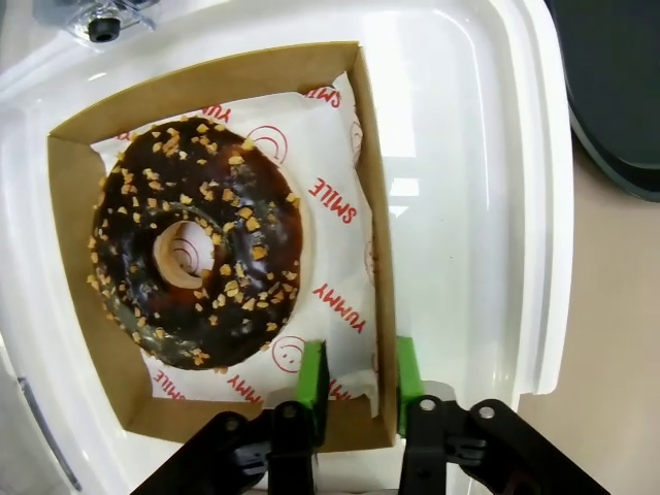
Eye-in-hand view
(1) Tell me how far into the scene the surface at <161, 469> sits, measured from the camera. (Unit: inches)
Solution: Roughly 3.1 in from the viewpoint.
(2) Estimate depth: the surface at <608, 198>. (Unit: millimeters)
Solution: Depth: 132 mm.
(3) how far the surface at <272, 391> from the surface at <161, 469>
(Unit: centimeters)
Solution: ~8.5 cm
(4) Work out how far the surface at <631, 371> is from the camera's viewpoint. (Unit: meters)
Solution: 0.148 m from the camera.
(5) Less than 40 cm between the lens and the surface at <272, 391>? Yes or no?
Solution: Yes.
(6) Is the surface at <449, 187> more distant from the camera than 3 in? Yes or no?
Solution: Yes.
